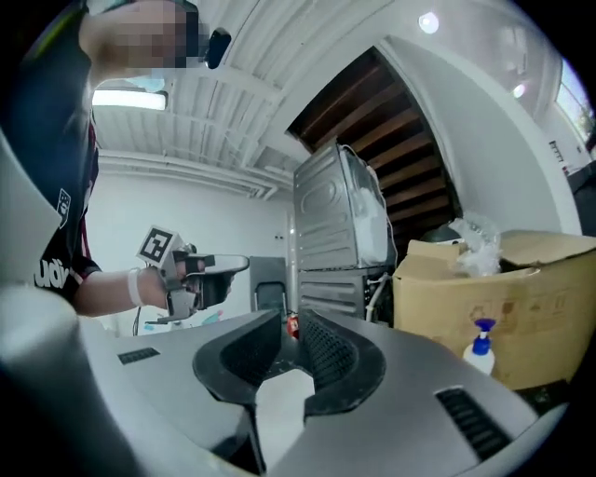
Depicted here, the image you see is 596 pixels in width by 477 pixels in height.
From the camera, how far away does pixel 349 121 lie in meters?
1.161

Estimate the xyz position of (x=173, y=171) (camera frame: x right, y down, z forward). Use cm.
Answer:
(-179.5, -98.1, 155.3)

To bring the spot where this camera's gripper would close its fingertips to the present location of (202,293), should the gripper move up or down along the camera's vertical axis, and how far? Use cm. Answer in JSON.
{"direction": "down", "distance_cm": 5.4}

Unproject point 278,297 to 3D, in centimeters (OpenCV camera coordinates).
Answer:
(-28.2, 95.1, 216.3)

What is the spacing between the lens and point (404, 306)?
24.9 centimetres

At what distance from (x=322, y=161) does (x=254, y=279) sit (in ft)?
5.842

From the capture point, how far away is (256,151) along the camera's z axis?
1613mm

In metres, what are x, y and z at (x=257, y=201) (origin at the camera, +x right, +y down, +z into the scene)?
(-0.719, -0.687, 2.502)

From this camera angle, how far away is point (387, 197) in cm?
167.1

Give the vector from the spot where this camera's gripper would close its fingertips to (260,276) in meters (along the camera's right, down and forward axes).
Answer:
(-0.541, 0.516, 1.955)

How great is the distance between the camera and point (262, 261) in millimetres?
2146

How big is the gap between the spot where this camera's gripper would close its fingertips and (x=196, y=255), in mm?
192

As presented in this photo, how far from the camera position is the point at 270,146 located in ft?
5.108

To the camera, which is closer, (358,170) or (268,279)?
(358,170)

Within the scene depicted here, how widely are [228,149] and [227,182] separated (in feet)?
1.693

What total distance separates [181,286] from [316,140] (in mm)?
1914

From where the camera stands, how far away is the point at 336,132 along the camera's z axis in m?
1.308

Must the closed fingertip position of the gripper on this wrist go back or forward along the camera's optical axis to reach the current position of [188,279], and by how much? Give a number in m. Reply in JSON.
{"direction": "forward", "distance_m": 0.102}

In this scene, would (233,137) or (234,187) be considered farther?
(234,187)

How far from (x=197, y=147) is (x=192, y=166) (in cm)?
36.2

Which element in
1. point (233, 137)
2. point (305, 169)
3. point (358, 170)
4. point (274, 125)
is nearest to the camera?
point (358, 170)

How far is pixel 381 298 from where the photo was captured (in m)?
0.614

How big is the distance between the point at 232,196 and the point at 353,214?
7.054 ft

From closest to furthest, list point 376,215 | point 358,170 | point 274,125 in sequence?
point 376,215 → point 358,170 → point 274,125

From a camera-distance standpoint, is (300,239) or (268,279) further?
(268,279)

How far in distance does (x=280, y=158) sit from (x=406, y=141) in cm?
170.3

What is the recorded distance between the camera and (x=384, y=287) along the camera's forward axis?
63.3cm
